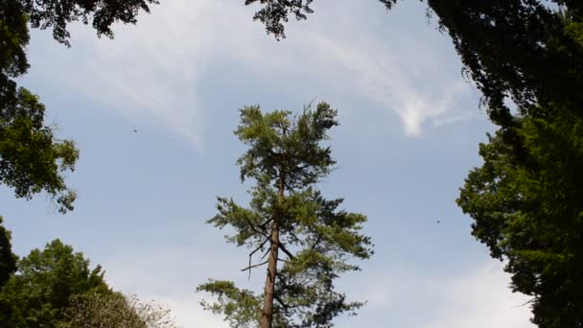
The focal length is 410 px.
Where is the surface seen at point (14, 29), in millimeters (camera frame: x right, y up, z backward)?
(-7026, 3422, -10516)

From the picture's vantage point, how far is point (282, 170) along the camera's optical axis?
18766 mm

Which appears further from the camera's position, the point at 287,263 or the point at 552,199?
the point at 287,263

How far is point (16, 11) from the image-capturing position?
327 inches

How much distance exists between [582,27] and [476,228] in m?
10.0

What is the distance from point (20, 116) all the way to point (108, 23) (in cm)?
689

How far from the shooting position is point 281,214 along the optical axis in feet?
55.2

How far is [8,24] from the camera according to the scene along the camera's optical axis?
10023 millimetres

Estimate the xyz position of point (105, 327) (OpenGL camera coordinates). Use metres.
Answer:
(-11.63, -10.25, -25.95)

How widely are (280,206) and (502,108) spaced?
11150 millimetres

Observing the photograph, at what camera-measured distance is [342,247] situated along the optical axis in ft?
53.9

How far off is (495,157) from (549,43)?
49.5 ft

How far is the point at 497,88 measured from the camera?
254 inches

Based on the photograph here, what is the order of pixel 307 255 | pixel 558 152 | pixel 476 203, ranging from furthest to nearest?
pixel 476 203 → pixel 307 255 → pixel 558 152

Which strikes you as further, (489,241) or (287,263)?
(489,241)

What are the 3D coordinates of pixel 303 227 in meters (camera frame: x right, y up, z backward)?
(0.47, -2.50, -16.20)

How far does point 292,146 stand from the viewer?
1866 cm

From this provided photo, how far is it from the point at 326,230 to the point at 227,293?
4432mm

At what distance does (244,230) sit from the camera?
17.1m

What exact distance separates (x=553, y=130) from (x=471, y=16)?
5282 millimetres

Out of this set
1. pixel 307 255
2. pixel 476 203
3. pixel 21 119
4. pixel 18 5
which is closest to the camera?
pixel 18 5

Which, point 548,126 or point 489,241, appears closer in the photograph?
point 548,126

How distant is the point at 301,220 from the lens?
52.3 ft
